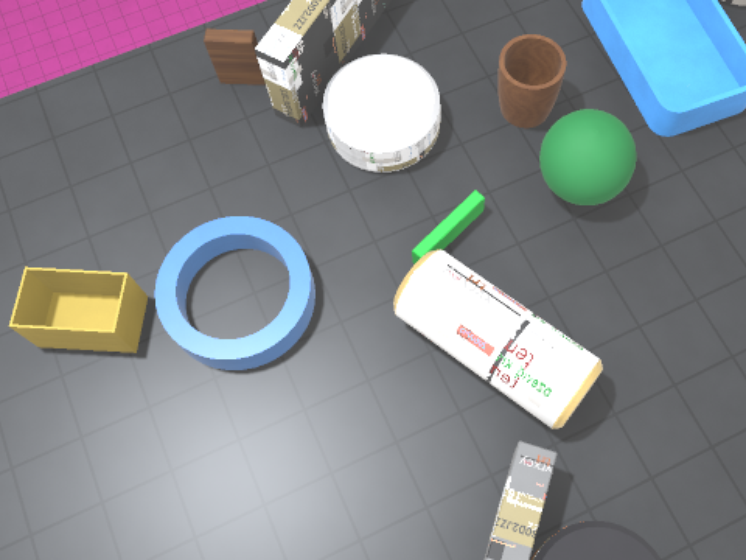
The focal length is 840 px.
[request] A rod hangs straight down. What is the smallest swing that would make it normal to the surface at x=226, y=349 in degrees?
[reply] 0
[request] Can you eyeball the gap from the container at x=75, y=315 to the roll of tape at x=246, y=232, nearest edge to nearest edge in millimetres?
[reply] 13
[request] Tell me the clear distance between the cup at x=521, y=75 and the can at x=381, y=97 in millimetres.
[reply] 43
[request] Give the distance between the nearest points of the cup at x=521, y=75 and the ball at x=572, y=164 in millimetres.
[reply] 19
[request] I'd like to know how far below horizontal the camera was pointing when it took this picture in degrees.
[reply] 67
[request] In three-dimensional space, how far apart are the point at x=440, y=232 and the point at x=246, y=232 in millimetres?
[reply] 133
